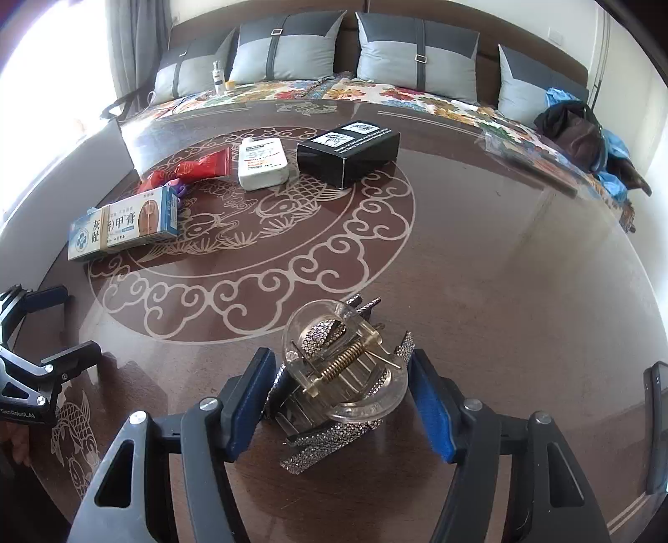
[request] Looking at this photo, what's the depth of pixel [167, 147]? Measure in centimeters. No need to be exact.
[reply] 32 cm
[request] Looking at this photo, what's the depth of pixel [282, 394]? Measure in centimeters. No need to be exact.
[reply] 10 cm
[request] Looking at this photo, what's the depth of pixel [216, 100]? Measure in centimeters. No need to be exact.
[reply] 76 cm
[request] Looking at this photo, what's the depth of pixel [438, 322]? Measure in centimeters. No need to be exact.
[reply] 15 cm
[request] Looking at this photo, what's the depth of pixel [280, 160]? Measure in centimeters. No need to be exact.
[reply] 22 cm
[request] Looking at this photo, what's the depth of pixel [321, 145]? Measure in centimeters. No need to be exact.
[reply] 21 cm
